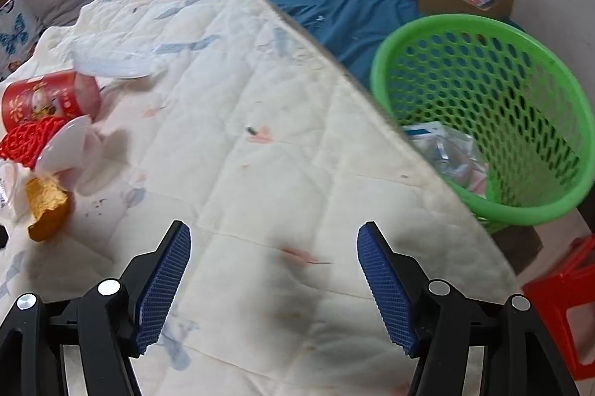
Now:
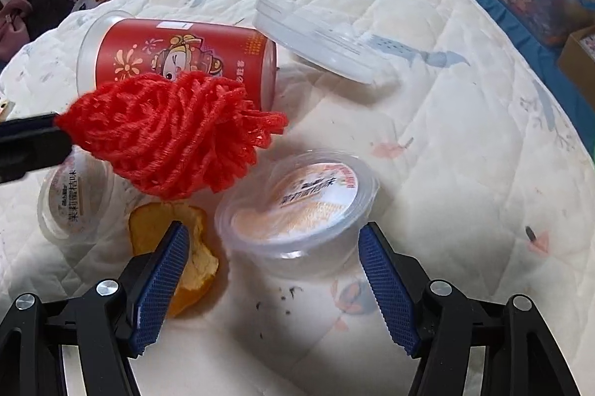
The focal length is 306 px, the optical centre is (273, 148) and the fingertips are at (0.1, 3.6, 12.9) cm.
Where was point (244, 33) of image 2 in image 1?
[66, 72]
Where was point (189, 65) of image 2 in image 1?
[43, 98]
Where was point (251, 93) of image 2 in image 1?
[73, 103]
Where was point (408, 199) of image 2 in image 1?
[160, 135]
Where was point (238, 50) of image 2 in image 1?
[64, 83]
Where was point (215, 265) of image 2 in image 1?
[64, 198]
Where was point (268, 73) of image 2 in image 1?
[84, 91]
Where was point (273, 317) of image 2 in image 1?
[93, 218]
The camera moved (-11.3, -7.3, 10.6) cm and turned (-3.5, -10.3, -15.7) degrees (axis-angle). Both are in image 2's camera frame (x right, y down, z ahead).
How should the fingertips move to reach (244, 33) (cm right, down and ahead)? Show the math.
Same point in image 1: (66, 72)
Lens distortion: too large to triangulate
Estimated depth ≈ 16.3 cm
Right of the camera ≈ -1.6 cm
Down from the camera ≈ -6.5 cm
Offset = (right, down, depth) − fingertips = (-1.6, -6.5, 16.3) − (0.1, 3.6, 12.9) = (-1.7, -10.1, 3.4) cm
Would the fingertips close on that exact spot? no
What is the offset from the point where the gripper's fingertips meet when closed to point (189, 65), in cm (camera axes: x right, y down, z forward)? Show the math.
Same point in image 1: (43, 98)
Lens distortion: too large to triangulate
Estimated depth ≈ 15.7 cm
Right of the camera ≈ -4.6 cm
Down from the camera ≈ -4.5 cm
Offset = (right, down, depth) − fingertips = (-4.6, -4.5, 15.7) − (0.1, 3.6, 12.9) = (-4.7, -8.1, 2.8) cm
Would the fingertips close on that exact spot? no
